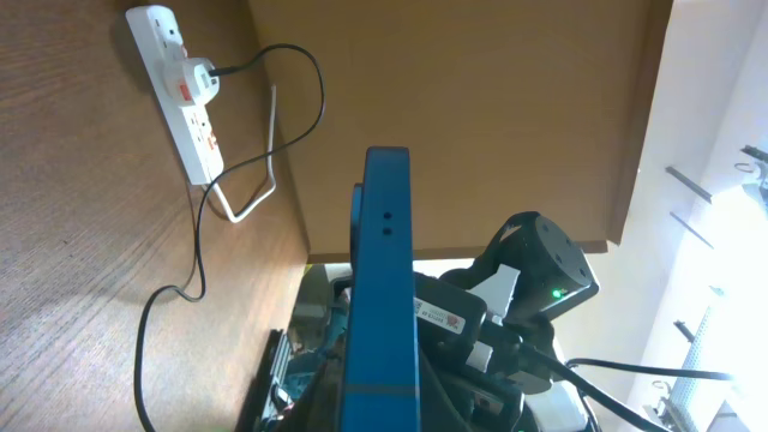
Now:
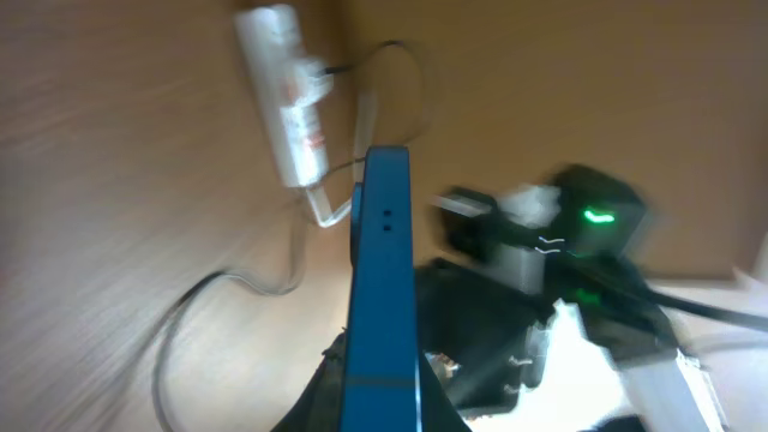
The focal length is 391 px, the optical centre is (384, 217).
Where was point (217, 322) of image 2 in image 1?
[123, 324]
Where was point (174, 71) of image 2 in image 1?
[56, 72]
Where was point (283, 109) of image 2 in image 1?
[184, 108]
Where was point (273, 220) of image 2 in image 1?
[179, 219]
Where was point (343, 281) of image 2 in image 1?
[256, 275]
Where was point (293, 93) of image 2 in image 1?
[191, 91]
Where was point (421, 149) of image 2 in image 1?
[335, 142]
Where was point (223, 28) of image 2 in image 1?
[112, 25]
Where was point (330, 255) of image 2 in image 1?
[242, 250]
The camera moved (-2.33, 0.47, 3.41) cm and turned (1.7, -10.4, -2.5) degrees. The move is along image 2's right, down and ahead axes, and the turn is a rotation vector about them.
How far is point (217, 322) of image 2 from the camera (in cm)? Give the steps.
Same point in image 1: (123, 324)
Lens distortion: small
Without the rotation = (123, 324) rotated by (-1.7, 10.4, 2.5) degrees = (210, 317)
Parallax in x = 210 − 217 = -7 px, too small to triangulate
Estimated depth ≈ 35.9 cm
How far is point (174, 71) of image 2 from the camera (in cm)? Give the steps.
Same point in image 1: (56, 72)
Lens distortion: small
Without the rotation = (56, 72) rotated by (-1.7, 10.4, 2.5) degrees = (170, 90)
Parallax in y = 90 − 71 = 19 px
Pixels from centre = 90 − 217 = -127 px
Depth = (focal length × move down − pixels from centre × move ahead) ÷ parallax = (391 × 0.47 − (-127) × 3.41) ÷ 19 = (183.77 − (-433.07)) ÷ 19 = 616.84 ÷ 19 = 32.5 cm
